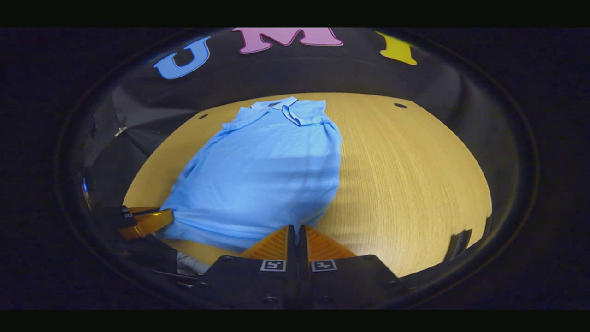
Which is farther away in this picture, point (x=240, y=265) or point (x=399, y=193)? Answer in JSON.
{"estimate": "point (x=399, y=193)"}
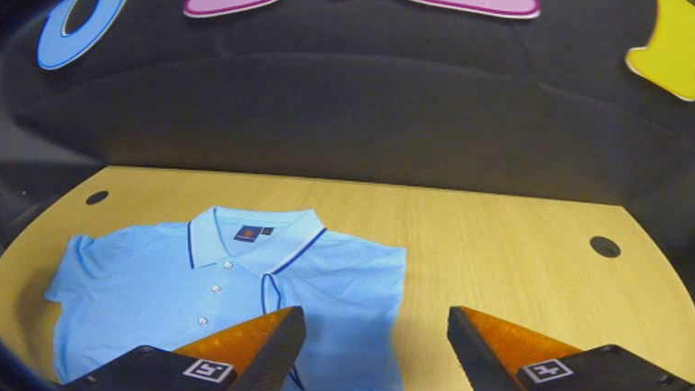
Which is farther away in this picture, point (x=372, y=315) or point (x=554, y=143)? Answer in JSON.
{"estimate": "point (x=554, y=143)"}
